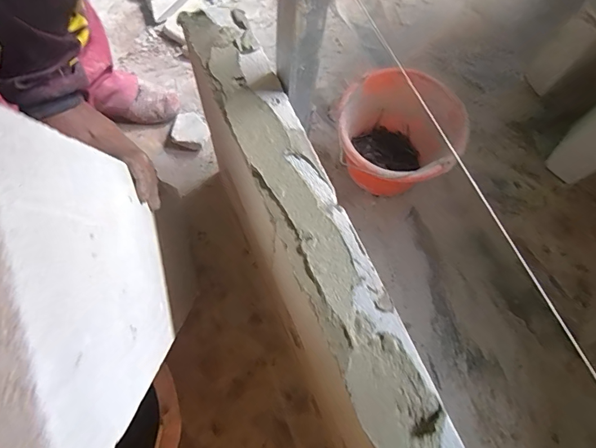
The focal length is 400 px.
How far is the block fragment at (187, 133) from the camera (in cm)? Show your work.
Opposite edges: (169, 133), (210, 133)
Physical size ≈ 8.8 cm
Size in pixels = 210 − 169 = 41 px
Depth = focal length × physical size ÷ size in pixels = 400 × 8.8 ÷ 41 = 85.9 cm
